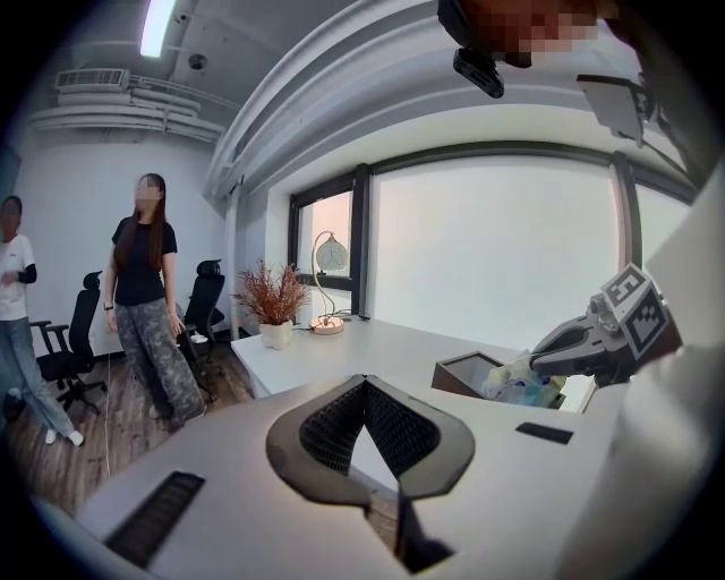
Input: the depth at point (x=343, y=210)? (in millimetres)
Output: 1348 millimetres.
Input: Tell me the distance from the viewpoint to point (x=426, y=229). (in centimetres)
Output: 100.7 centimetres.
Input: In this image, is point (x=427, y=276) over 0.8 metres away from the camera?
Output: Yes.
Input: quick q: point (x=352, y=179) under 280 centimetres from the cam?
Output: Yes.
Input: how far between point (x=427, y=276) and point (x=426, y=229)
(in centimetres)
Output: 30.2 centimetres.
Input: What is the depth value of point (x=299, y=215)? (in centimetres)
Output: 167.2 centimetres.
